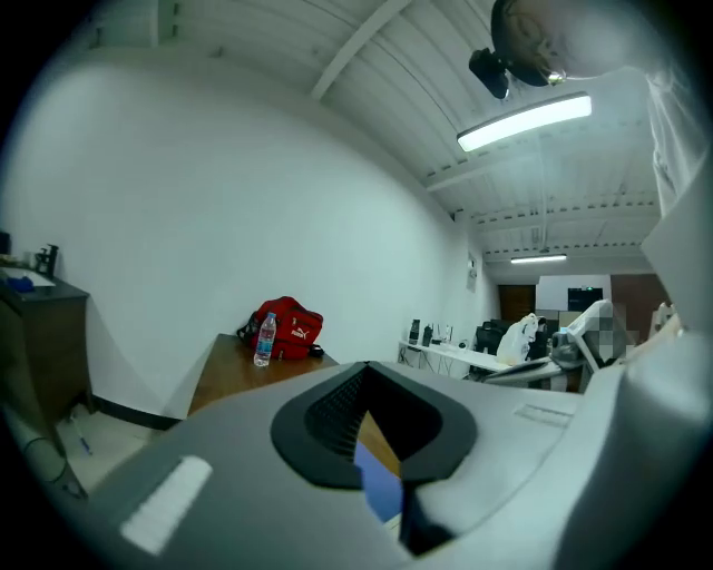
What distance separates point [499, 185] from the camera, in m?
~1.6 m.

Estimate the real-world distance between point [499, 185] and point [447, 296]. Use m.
~1.7 m.

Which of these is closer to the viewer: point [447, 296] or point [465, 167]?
Point [465, 167].

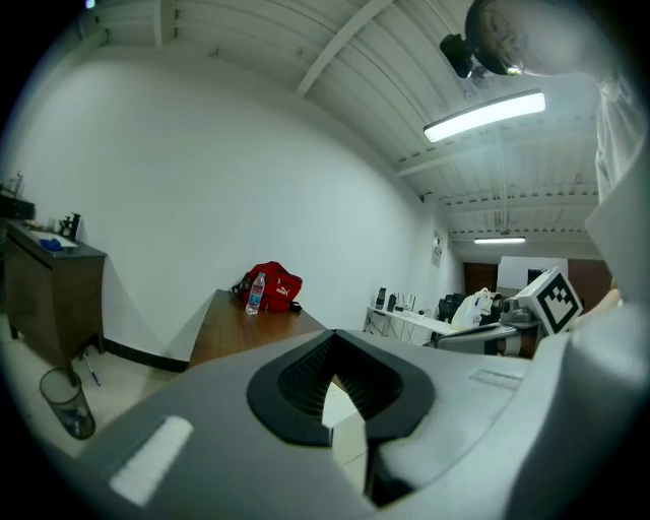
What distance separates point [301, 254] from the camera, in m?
~1.2 m.

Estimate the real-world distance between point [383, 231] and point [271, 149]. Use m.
~1.4 m.

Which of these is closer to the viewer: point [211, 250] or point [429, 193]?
Point [211, 250].

